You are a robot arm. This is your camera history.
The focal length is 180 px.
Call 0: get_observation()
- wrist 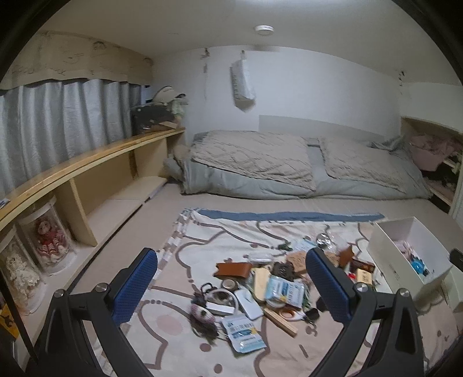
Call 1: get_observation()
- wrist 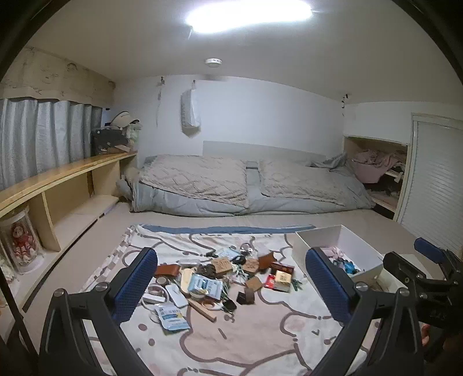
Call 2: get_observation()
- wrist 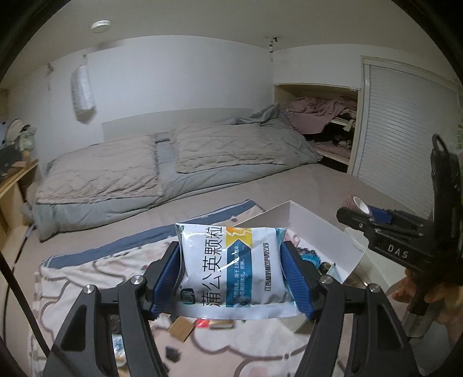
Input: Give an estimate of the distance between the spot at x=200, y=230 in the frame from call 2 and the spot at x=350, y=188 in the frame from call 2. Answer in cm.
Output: 106.6 cm.
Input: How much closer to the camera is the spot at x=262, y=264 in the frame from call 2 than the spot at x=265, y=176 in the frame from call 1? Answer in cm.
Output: 114.2 cm.
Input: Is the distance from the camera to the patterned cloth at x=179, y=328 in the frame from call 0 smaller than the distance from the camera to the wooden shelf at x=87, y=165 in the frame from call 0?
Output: Yep.
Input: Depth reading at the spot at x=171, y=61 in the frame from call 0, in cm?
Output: 102.0 cm.
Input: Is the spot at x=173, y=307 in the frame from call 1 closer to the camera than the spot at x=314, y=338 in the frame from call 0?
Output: Nope.
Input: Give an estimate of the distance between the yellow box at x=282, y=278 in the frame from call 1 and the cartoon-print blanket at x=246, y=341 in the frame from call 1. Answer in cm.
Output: 25.1 cm.
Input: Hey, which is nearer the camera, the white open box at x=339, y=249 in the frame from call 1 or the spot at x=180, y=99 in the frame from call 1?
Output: The white open box at x=339, y=249 in the frame from call 1.
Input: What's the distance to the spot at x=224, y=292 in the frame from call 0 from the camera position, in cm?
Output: 37.2 cm.
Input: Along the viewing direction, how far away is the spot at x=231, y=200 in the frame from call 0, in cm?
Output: 89.1 cm.
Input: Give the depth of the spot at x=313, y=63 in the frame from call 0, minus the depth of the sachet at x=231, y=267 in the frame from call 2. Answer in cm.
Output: 82.6 cm.
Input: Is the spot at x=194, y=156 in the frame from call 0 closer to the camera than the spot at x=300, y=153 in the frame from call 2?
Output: Yep.
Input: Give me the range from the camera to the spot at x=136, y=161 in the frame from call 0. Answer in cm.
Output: 104.4 cm.
